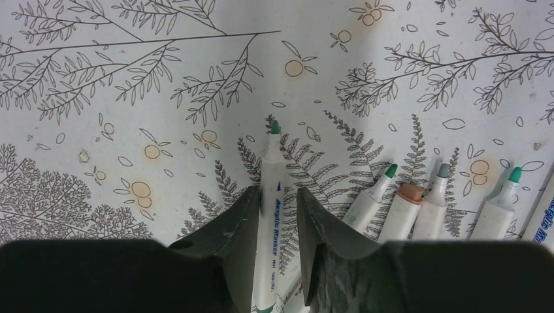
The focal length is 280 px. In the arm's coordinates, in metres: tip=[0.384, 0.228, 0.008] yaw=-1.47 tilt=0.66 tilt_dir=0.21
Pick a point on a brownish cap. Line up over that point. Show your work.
Brownish cap: at (410, 192)
Where the gripper would land: (278, 194)
Gap right in the picture ≈ 0.067 m
Gap up in the picture ≈ 0.003 m
Picture right, in the arm's axes = (cos(yaw), sin(yaw)) = (cos(-1.47), sin(-1.47)) = (0.101, -0.995)
Picture up, in the arm's axes = (-sin(yaw), cos(yaw)) = (0.995, 0.101)
Move = gap right × picture right + gap up × picture up = 0.067 × (0.101, -0.995) + 0.003 × (0.995, 0.101) = (0.010, -0.066) m
Goal = tip + move = (0.384, 0.228) + (0.010, -0.066) = (0.394, 0.162) m
Distance to move = √(0.010² + (-0.066)²) = 0.067 m
Lined up before moving (within 0.02 m)? 0.067 ≥ 0.02, so no
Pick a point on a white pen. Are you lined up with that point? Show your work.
White pen: at (274, 165)
Where the gripper would land: (278, 194)
Gap right in the picture ≈ -0.001 m
Gap up in the picture ≈ 0.015 m
Picture right, in the arm's axes = (cos(yaw), sin(yaw)) = (cos(-1.47), sin(-1.47)) = (0.101, -0.995)
Picture up, in the arm's axes = (-sin(yaw), cos(yaw)) = (0.995, 0.101)
Move = gap right × picture right + gap up × picture up = -0.001 × (0.101, -0.995) + 0.015 × (0.995, 0.101) = (0.015, 0.003) m
Goal = tip + move = (0.384, 0.228) + (0.015, 0.003) = (0.399, 0.231) m
Distance to move = √(0.015² + 0.003²) = 0.015 m
Lined up (within 0.02 m)? 0.015 < 0.02, so yes
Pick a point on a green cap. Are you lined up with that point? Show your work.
Green cap: at (516, 173)
Where the gripper would land: (278, 194)
Gap right in the picture ≈ 0.115 m
Gap up in the picture ≈ 0.014 m
Picture right, in the arm's axes = (cos(yaw), sin(yaw)) = (cos(-1.47), sin(-1.47)) = (0.101, -0.995)
Picture up, in the arm's axes = (-sin(yaw), cos(yaw)) = (0.995, 0.101)
Move = gap right × picture right + gap up × picture up = 0.115 × (0.101, -0.995) + 0.014 × (0.995, 0.101) = (0.026, -0.113) m
Goal = tip + move = (0.384, 0.228) + (0.026, -0.113) = (0.410, 0.115) m
Distance to move = √(0.026² + (-0.113)²) = 0.116 m
Lined up (within 0.02 m)? 0.116 ≥ 0.02, so no
